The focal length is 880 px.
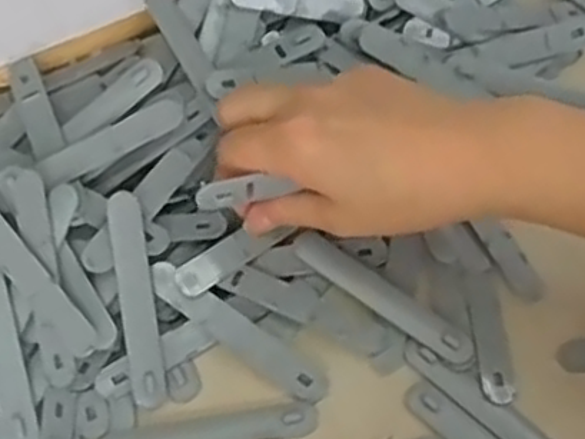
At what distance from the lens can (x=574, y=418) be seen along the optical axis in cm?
38.6

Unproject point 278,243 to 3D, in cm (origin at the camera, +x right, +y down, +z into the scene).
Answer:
(-0.7, 1.1, 41.3)

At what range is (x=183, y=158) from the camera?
41.8 centimetres

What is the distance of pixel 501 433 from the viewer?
382 mm

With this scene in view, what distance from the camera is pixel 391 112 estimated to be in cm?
35.4

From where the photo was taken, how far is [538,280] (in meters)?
0.415

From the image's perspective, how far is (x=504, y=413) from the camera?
386mm

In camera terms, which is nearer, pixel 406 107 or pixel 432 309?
pixel 406 107

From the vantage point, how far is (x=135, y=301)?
1.281ft

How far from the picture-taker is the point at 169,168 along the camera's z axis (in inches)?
16.31

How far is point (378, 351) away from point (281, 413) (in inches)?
2.08

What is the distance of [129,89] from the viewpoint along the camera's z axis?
0.422 metres

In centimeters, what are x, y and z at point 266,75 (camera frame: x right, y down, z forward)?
(-1.3, -7.0, 43.5)

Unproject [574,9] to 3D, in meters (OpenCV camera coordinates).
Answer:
(0.149, -0.111, 0.473)

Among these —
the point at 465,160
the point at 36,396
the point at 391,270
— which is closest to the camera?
the point at 465,160

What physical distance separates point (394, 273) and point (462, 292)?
33mm

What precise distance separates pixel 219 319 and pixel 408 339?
8.6 cm

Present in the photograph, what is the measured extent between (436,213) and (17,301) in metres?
0.185

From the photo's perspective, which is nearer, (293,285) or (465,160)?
(465,160)

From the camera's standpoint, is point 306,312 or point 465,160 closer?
point 465,160

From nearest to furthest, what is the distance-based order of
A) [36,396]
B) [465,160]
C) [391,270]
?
1. [465,160]
2. [36,396]
3. [391,270]

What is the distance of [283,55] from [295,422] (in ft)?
0.582

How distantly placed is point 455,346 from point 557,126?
11.1 cm
